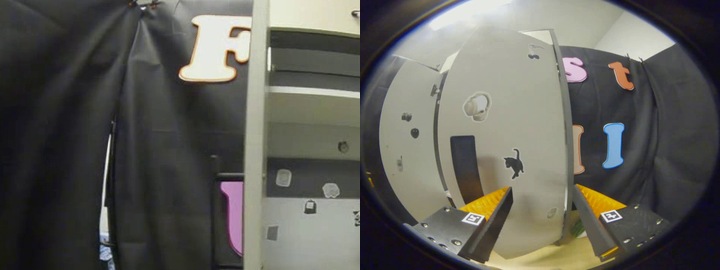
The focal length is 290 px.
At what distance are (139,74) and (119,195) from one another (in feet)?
1.418

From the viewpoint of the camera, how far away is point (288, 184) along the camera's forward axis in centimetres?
68.7

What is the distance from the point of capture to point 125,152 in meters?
0.862

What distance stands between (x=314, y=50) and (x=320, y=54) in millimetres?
31

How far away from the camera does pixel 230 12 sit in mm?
913

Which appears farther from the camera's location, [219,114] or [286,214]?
[219,114]

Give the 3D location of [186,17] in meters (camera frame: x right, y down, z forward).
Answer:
(-0.010, -0.482, 0.947)

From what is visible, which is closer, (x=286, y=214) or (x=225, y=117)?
(x=286, y=214)

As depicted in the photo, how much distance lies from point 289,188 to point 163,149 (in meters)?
0.401

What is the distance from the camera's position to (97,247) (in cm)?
75.6

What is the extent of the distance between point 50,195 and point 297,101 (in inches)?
24.40

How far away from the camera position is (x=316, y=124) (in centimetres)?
70.4

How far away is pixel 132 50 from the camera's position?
93.6 cm

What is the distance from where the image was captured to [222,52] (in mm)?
876

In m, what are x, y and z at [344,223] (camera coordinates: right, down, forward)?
(0.429, 0.255, 0.616)

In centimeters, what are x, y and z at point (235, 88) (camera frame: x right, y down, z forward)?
(16.1, -16.6, 85.0)

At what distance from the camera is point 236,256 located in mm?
766

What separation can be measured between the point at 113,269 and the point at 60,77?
0.652 m

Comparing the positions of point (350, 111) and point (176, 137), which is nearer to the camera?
point (350, 111)

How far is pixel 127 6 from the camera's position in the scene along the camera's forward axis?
888 mm

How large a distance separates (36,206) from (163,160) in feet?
1.363
